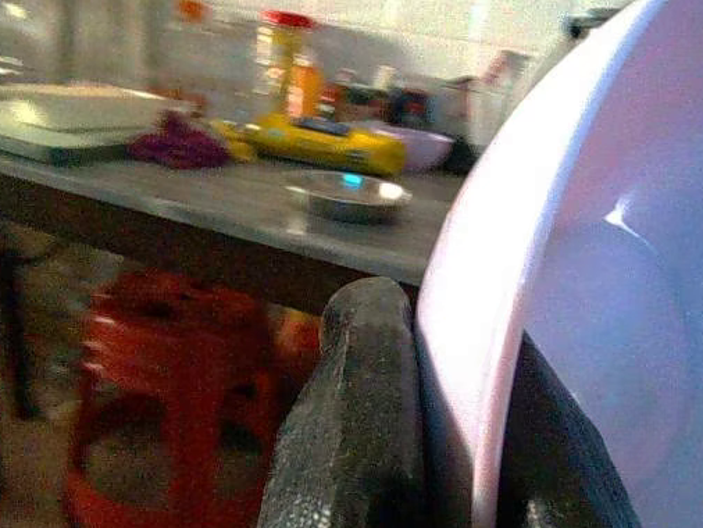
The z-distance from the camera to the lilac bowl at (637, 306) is 13.3 centimeters.
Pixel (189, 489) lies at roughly 89.9 centimeters from the camera.
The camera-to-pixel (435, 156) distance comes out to 100.7 centimeters.
